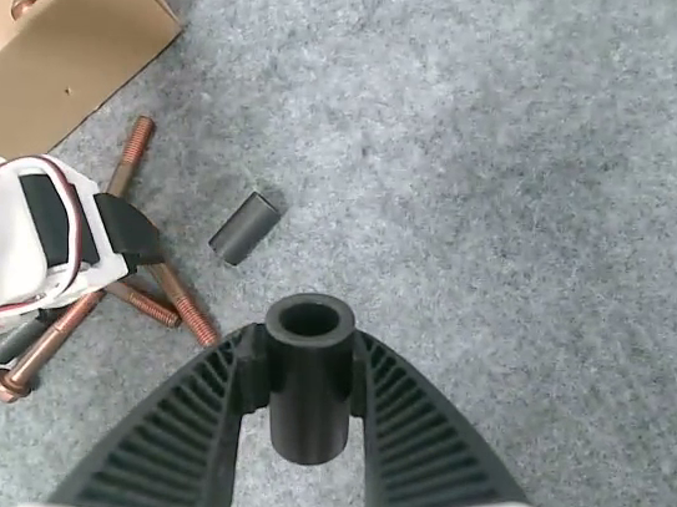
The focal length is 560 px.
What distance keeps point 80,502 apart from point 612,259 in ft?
0.74

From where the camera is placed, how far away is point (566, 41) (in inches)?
10.26

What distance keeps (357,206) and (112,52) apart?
0.495 ft

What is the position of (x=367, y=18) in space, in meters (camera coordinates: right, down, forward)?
(0.015, -0.121, 0.288)

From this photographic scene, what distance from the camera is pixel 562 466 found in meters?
0.23

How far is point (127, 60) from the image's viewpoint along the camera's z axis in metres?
0.30

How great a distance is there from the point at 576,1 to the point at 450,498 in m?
0.26

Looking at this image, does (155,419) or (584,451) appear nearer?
(155,419)

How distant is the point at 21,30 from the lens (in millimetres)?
252

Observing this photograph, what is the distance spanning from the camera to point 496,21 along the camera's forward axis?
0.888ft

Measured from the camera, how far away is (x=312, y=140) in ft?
0.93

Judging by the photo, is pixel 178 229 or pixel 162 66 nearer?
pixel 178 229

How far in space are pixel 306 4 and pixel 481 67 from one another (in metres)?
0.10

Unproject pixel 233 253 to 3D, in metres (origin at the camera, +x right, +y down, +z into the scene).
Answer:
(-0.050, 0.000, 0.268)

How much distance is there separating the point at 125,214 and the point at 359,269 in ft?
0.35

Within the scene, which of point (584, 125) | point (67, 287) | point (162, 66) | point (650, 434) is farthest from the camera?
point (162, 66)

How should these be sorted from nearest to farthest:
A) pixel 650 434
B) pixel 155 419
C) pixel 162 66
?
pixel 155 419 → pixel 650 434 → pixel 162 66

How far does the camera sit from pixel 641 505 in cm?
21.9

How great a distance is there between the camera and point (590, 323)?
0.24 meters

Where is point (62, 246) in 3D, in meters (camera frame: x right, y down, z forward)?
(-0.095, -0.003, 0.195)

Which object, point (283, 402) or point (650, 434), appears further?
point (650, 434)

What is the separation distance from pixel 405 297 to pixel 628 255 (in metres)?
0.10

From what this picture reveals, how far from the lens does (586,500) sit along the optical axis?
0.735ft
